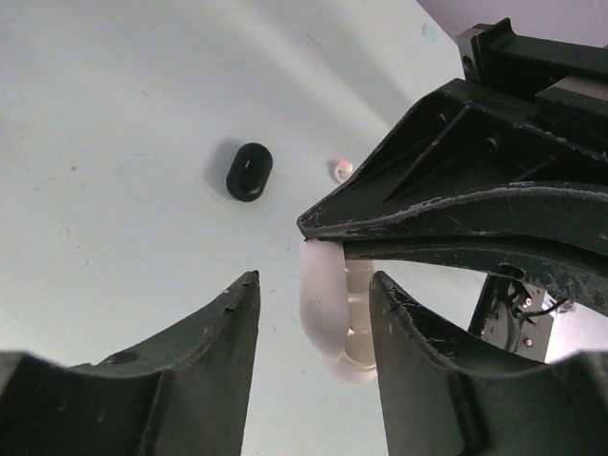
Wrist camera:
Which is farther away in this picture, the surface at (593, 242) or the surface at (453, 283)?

the surface at (453, 283)

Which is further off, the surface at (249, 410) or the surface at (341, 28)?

the surface at (341, 28)

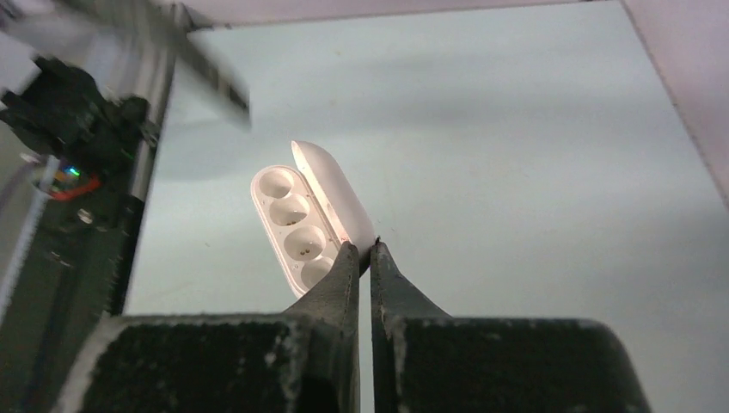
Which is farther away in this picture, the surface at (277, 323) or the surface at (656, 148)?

the surface at (656, 148)

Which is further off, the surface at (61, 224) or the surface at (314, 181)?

the surface at (61, 224)

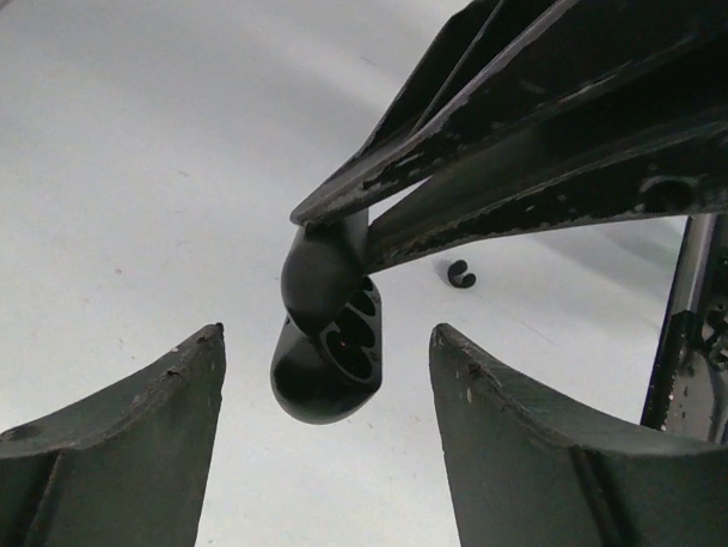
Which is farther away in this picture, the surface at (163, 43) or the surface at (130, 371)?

the surface at (163, 43)

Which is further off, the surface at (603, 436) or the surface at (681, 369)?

the surface at (681, 369)

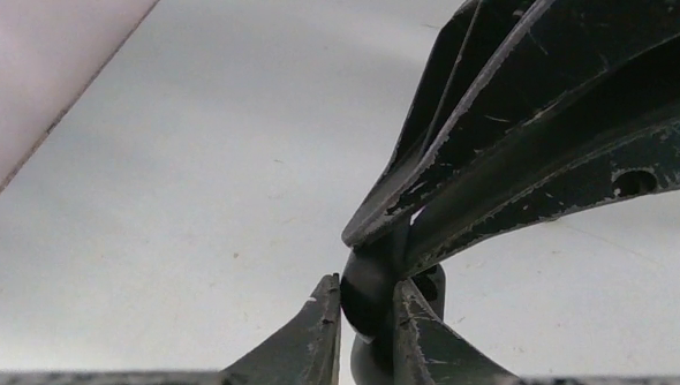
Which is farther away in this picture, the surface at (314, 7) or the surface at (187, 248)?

the surface at (314, 7)

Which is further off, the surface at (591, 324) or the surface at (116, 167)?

the surface at (116, 167)

